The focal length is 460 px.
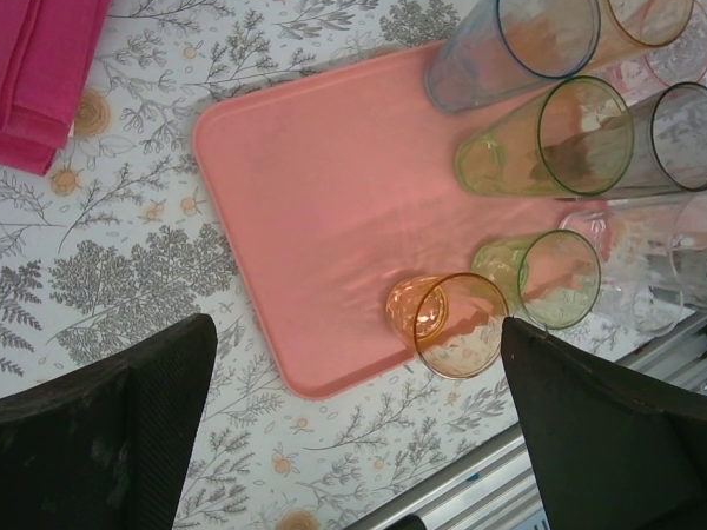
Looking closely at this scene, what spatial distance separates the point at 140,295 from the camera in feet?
1.235

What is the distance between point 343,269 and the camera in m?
0.420

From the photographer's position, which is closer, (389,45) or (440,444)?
(389,45)

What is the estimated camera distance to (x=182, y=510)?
39.5cm

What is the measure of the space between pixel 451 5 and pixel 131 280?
0.386 meters

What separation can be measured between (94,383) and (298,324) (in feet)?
1.068

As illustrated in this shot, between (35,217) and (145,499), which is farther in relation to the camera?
(35,217)

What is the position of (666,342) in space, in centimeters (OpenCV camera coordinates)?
(37.0, 9.1, 54.1)

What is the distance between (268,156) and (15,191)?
0.194m

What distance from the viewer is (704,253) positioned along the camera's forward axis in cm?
44.0

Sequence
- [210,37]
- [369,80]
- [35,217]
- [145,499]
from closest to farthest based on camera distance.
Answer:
[145,499]
[35,217]
[210,37]
[369,80]

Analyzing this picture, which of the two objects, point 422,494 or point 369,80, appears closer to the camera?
point 369,80

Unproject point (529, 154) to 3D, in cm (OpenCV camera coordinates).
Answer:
(12.3, -7.7, 32.1)

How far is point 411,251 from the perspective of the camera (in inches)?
17.23

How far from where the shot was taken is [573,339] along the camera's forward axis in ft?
1.645

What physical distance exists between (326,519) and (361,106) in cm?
38.6

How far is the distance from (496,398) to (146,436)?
0.435 meters

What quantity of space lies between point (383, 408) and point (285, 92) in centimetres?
30.2

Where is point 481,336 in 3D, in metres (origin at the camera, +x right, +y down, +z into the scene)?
(0.110, 0.061, 0.396)

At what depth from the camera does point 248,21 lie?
0.389 metres

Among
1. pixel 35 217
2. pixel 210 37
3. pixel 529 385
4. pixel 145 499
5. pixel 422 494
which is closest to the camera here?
pixel 145 499

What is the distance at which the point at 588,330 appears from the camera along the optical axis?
50.6 cm

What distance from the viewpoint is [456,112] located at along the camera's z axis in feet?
1.430
